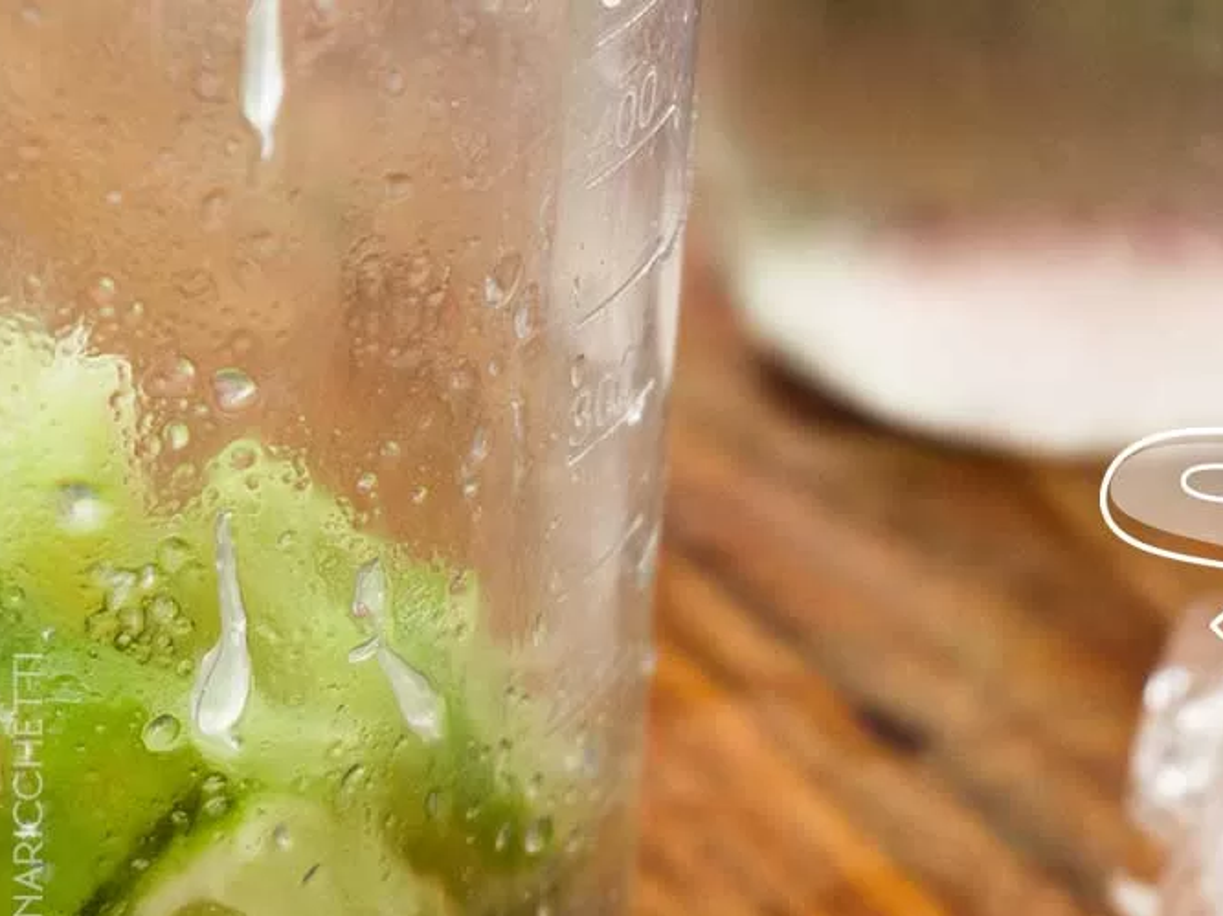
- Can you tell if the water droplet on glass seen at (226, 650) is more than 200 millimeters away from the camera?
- Yes.
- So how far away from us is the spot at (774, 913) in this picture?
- 357 millimeters.
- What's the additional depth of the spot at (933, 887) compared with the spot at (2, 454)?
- 103 millimeters.
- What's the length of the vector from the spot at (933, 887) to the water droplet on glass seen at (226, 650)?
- 114 millimeters.
